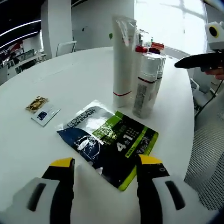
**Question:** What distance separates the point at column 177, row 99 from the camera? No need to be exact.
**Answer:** 27 cm

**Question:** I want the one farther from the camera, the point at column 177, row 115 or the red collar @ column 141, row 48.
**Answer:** the point at column 177, row 115

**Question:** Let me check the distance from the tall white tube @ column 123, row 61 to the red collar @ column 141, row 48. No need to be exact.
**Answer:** 6 cm

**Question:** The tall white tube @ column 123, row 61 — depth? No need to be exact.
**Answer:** 15 cm

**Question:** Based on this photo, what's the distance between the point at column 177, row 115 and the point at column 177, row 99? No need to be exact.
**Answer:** 9 cm

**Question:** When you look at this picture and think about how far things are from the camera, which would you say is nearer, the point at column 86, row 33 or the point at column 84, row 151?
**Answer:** the point at column 84, row 151

